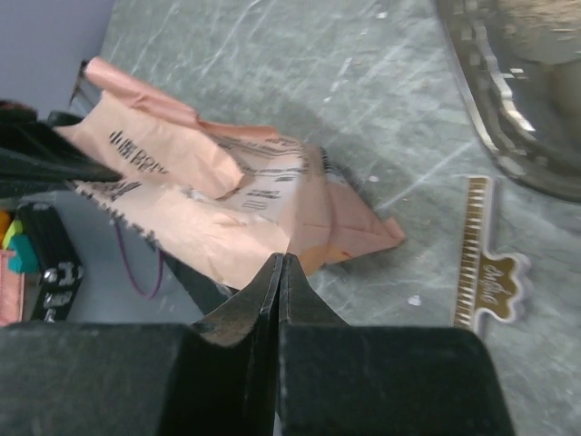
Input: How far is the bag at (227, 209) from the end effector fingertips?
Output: Around 5.9 centimeters, I'd say.
